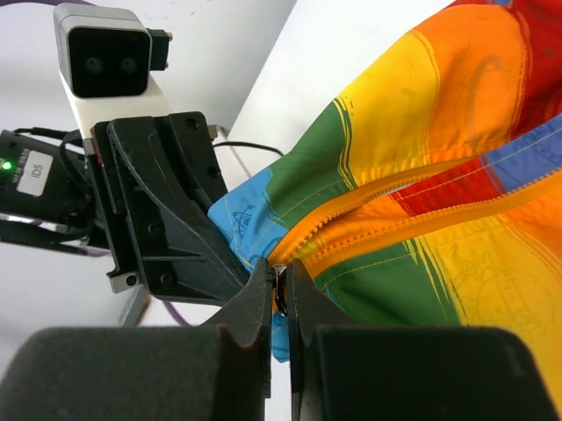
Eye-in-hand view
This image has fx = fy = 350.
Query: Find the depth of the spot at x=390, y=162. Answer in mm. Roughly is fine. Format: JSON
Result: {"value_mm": 192}
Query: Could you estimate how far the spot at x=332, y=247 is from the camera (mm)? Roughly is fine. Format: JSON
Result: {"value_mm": 161}
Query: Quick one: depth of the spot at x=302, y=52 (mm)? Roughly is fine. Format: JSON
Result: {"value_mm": 517}
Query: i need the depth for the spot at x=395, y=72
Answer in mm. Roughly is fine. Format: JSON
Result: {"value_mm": 178}
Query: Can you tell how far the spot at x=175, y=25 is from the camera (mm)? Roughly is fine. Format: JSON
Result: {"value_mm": 592}
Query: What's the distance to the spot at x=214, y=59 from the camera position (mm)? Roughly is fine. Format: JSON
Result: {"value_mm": 647}
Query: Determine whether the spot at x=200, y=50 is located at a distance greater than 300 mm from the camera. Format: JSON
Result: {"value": true}
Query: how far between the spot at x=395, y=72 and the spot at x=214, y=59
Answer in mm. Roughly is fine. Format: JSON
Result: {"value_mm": 550}
